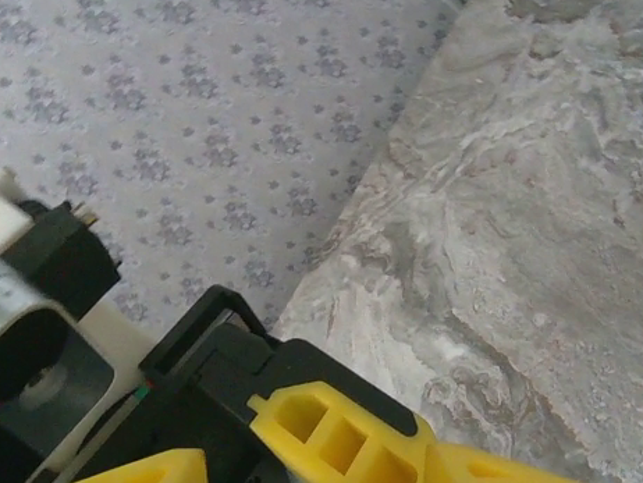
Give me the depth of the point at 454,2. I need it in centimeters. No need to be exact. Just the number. 75
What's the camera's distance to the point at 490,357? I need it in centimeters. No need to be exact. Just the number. 40
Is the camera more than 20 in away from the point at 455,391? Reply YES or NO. NO
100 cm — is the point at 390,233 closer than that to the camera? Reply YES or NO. YES
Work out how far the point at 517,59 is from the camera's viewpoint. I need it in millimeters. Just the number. 549
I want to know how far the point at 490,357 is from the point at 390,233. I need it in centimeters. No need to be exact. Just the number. 22
